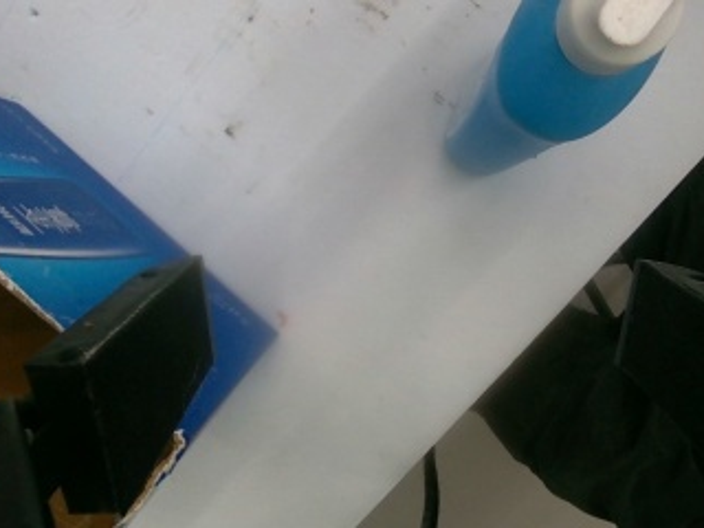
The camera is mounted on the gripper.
How far is the spot at pixel [177, 86] to the spot at pixel [25, 64] (cm)? Leave out the unit.
Answer:
10.8
Relative to the camera, is the spot at pixel [84, 258] farther off than the spot at pixel [25, 64]?
Answer:
No.
distance from camera to the spot at pixel [333, 91] (cm)? Leave out the unit.
Answer:
32.5
How far is the spot at pixel [293, 29] from where the picture was taken (cm)? Leave out the unit.
Answer:
32.2
